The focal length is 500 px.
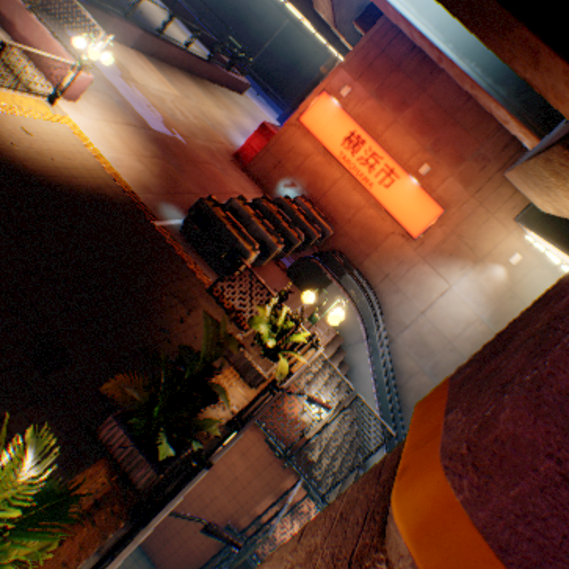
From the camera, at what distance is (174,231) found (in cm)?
1311

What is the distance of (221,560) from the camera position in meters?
12.3

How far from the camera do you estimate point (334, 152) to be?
19105mm

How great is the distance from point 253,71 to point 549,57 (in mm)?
43625

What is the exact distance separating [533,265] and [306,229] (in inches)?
328

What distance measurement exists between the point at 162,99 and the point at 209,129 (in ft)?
7.87

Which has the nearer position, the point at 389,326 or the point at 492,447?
the point at 492,447

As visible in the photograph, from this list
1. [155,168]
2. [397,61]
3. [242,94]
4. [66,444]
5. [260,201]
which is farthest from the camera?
[242,94]

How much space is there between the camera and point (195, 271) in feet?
40.8

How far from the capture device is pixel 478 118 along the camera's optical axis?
1711cm

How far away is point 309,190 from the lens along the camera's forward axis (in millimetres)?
19959

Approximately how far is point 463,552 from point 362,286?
15.6 meters

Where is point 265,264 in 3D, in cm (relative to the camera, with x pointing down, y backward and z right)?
(-68, -1478, -48)

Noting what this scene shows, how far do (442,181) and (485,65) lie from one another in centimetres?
813

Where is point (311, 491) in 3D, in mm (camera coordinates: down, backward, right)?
(4530, -12237, 691)

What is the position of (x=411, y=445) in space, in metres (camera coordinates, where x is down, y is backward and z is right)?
(0.86, -2.85, 0.71)

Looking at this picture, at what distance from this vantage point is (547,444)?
2.04 m

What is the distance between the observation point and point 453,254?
60.3ft

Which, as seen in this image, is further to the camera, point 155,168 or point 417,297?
point 417,297

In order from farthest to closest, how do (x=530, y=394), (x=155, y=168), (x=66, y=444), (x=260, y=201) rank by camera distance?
1. (x=260, y=201)
2. (x=155, y=168)
3. (x=66, y=444)
4. (x=530, y=394)

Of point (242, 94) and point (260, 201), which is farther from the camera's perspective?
point (242, 94)

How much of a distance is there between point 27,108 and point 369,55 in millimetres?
11997

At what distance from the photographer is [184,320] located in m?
10.8
